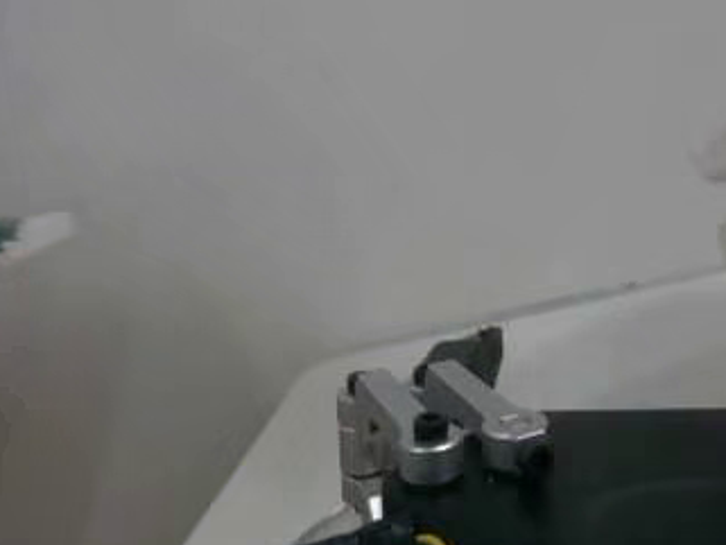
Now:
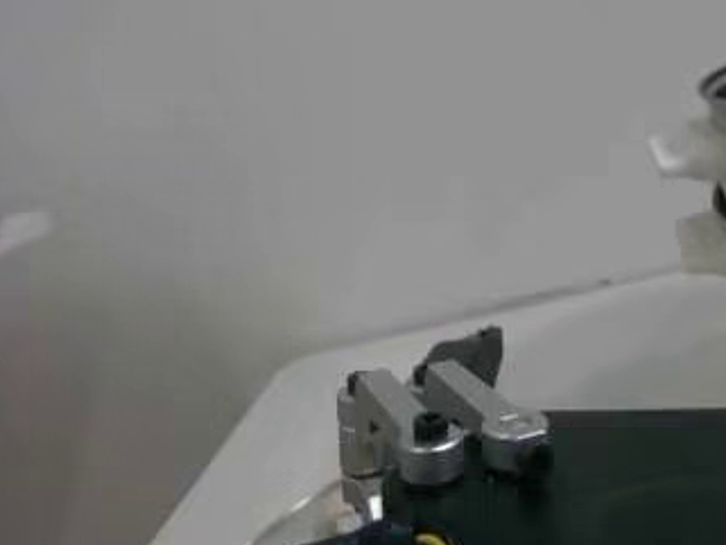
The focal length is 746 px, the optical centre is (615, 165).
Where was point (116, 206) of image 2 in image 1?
[140, 208]
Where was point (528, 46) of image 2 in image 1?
[555, 44]
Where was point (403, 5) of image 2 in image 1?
[429, 3]
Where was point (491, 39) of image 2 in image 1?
[518, 38]
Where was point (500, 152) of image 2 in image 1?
[527, 153]
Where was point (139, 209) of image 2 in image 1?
[162, 210]
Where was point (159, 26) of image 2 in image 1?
[183, 25]
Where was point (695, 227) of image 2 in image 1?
out of view
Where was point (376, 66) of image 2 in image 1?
[401, 66]
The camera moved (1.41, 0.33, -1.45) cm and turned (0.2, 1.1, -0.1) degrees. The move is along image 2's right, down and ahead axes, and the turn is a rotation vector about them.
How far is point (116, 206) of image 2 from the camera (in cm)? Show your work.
Same point in image 1: (140, 208)
Lens distortion: small
Without the rotation = (140, 208) rotated by (-0.2, -1.1, 0.1) degrees = (119, 210)
Parallax in y = 210 - 206 = 4 px, too small to triangulate
Depth ≈ 69.6 cm
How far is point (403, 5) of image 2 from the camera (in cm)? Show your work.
Same point in image 1: (429, 3)
Lens distortion: small
Without the rotation = (429, 3) rotated by (-0.2, -1.1, 0.1) degrees = (414, 5)
Parallax in x = 414 - 403 = 11 px
Pixels from centre = 414 - 615 = -201 px
Depth = (focal length · move right - pixels from centre · move ahead) / parallax = (746 · 1.41 - (-201) · (-1.45)) / 11 = (1051.86 - 291.45) / 11 = 760.41 / 11 = 69.1 cm
